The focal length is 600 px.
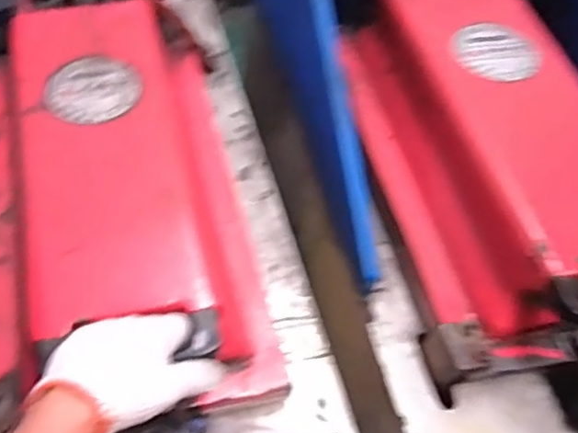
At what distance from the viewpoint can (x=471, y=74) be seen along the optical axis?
0.72 m

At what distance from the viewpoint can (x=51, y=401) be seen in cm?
38.0

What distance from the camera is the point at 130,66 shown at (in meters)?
0.64

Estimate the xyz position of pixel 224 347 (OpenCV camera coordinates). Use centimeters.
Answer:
(-6.3, 12.4, 56.5)

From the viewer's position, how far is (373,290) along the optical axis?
0.68 metres

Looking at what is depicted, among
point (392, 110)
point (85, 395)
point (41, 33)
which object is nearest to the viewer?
point (85, 395)

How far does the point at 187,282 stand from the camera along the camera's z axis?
1.757 ft

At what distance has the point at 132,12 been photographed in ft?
2.26

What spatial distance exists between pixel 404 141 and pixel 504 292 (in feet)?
0.72

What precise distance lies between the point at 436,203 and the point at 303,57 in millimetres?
238

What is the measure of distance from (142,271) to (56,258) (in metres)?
0.08

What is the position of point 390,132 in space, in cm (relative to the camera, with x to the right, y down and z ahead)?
(11.7, -10.1, 75.8)

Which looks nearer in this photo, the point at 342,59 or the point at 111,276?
the point at 111,276

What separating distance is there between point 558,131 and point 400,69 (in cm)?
19.9

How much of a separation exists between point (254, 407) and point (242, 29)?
707 mm

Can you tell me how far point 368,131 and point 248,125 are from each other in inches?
5.96

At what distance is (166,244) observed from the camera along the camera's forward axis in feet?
1.80

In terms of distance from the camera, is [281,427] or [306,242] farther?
[306,242]

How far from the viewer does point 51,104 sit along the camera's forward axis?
59.2cm

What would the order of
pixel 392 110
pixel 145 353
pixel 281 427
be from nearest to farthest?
1. pixel 145 353
2. pixel 281 427
3. pixel 392 110

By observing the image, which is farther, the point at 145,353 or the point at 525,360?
the point at 525,360

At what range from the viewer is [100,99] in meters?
0.61

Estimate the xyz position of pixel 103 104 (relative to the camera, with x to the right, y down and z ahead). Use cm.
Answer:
(-19.3, -11.6, 60.2)
